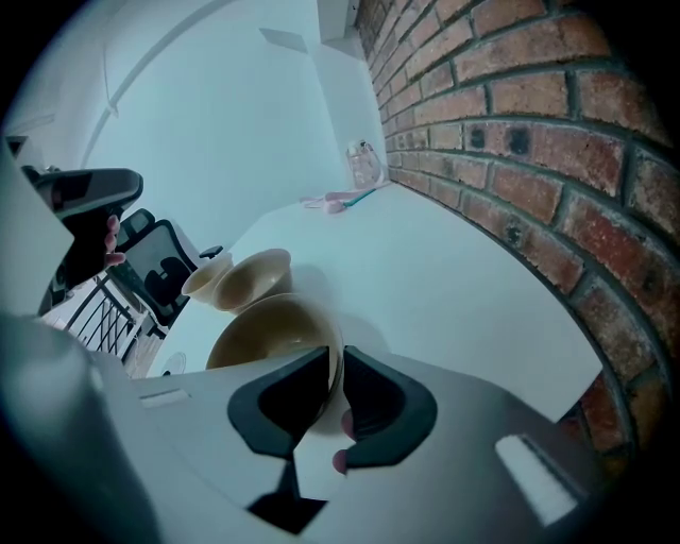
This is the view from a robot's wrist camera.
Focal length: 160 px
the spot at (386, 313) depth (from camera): 159 millimeters
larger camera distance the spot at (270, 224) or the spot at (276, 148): The spot at (276, 148)
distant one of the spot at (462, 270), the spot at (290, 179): The spot at (290, 179)
